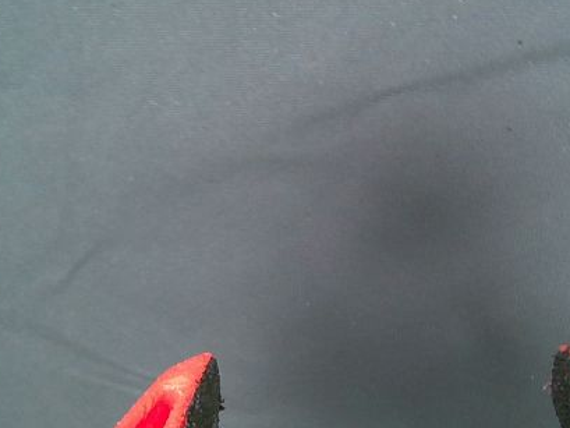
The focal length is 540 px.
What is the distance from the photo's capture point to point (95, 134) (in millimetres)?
175

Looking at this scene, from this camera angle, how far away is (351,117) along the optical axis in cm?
15.8

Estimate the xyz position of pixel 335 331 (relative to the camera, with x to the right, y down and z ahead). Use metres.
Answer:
(0.017, 0.039, 0.179)

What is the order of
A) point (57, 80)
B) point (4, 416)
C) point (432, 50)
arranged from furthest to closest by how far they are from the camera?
point (4, 416), point (57, 80), point (432, 50)

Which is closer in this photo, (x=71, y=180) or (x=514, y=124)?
(x=514, y=124)

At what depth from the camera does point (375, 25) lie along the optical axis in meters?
0.15

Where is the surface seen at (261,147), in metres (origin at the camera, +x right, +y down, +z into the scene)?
(-0.007, -0.020, 0.166)

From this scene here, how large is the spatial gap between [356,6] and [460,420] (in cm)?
14.0

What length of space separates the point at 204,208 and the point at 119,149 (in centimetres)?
3.2

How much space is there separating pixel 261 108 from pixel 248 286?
0.192ft

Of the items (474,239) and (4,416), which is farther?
(4,416)

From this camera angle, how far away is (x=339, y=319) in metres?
0.18

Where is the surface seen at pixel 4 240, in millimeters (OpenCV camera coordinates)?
(-95, 9, 192)

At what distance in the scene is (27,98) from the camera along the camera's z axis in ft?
0.58

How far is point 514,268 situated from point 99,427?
16.4cm

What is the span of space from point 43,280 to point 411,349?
0.13m

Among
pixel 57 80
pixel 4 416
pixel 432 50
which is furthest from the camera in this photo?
pixel 4 416

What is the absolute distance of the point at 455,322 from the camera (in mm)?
170

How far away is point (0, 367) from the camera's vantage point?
20.9cm

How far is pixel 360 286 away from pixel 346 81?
6.4 centimetres

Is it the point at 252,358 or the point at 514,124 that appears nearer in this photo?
the point at 514,124

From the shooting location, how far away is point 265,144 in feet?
0.54

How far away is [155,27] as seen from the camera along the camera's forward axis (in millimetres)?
161
